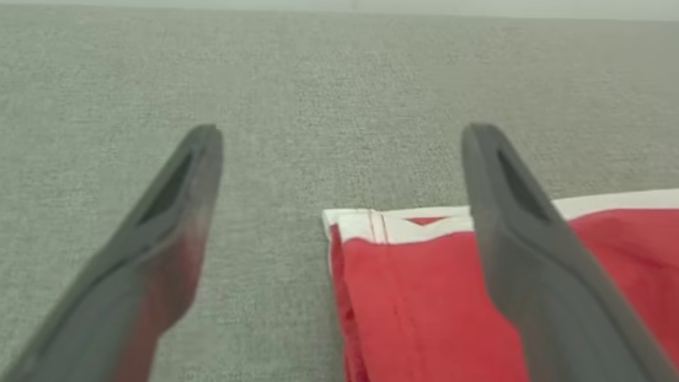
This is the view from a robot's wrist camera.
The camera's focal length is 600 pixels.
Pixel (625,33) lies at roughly 42.9 cm from the camera.
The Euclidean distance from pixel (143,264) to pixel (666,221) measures 19.7 cm.
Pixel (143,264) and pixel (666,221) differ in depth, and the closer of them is pixel (143,264).
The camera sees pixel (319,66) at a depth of 33.6 cm.
